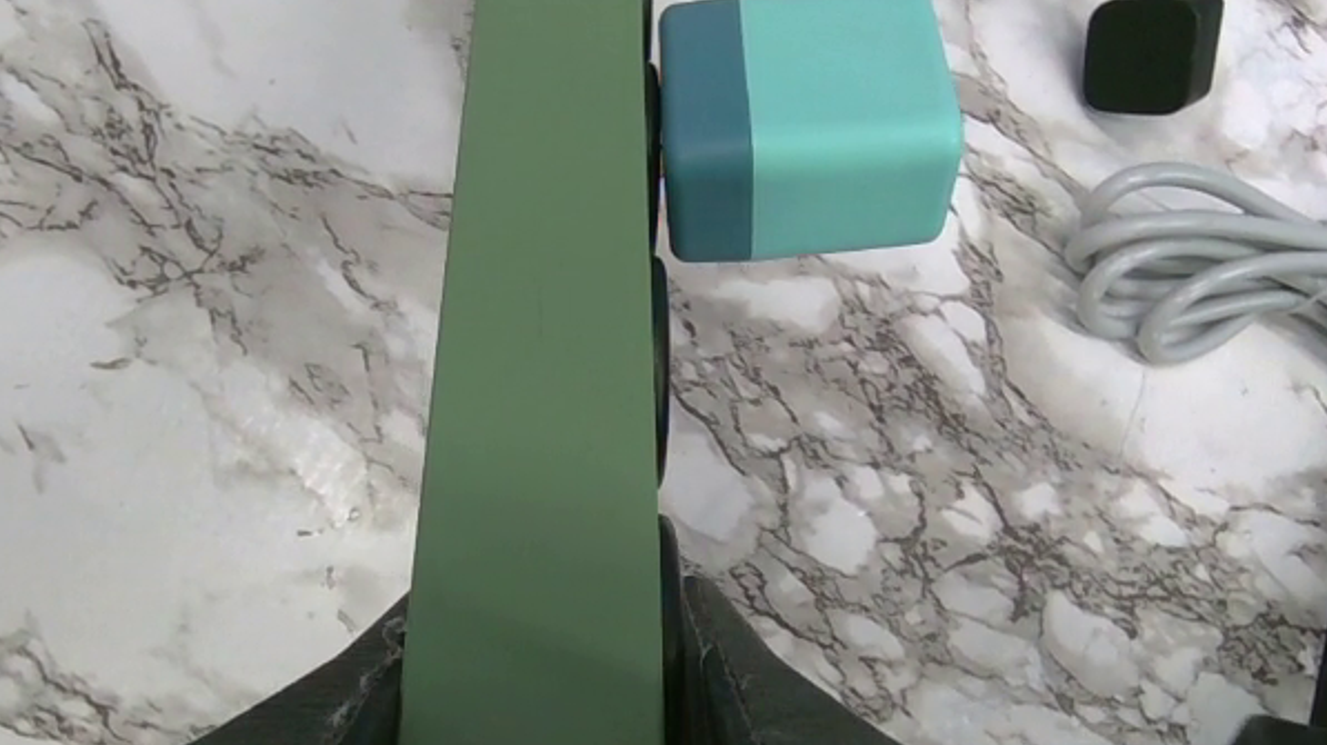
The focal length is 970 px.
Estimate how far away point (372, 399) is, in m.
0.265
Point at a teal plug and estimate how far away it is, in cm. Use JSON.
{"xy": [810, 101], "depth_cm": 14.9}
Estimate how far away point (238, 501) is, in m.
0.255
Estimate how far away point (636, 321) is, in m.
0.125
